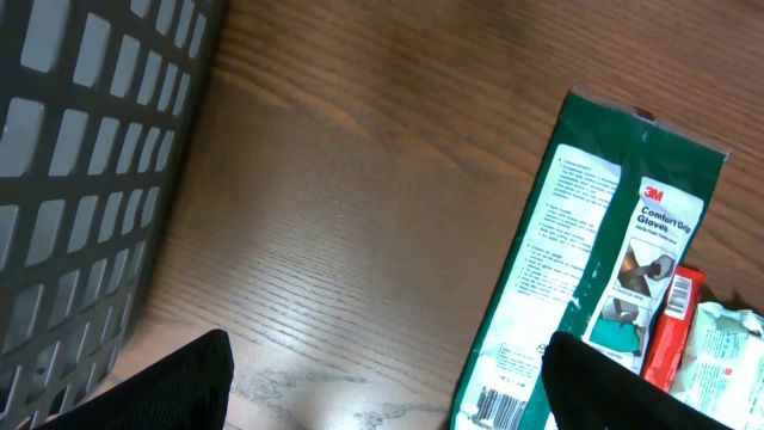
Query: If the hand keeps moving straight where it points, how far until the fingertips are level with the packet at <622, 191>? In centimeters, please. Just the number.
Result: 19.8
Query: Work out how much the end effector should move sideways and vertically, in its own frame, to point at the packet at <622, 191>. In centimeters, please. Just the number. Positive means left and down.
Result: (-17.9, 3.9)
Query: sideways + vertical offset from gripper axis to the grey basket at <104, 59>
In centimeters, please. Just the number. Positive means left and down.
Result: (11.1, -6.1)
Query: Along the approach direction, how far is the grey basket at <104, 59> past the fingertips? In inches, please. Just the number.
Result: 3.6
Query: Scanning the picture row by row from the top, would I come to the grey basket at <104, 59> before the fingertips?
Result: yes
